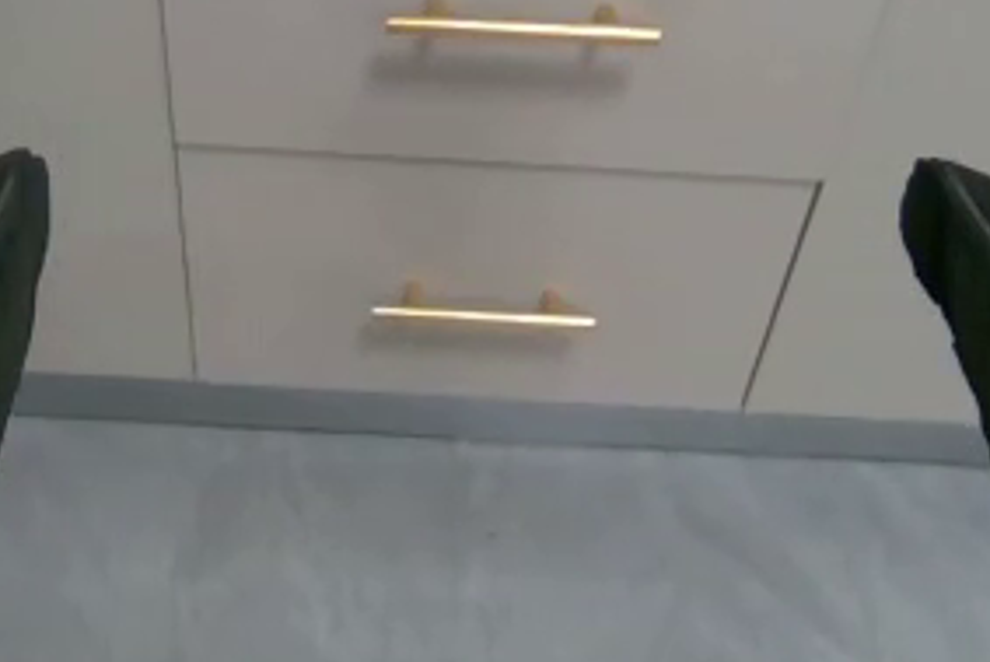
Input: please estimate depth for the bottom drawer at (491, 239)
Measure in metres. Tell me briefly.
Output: 0.763 m from the camera.
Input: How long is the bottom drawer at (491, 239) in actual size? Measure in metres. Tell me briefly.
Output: Probably 0.405 m.
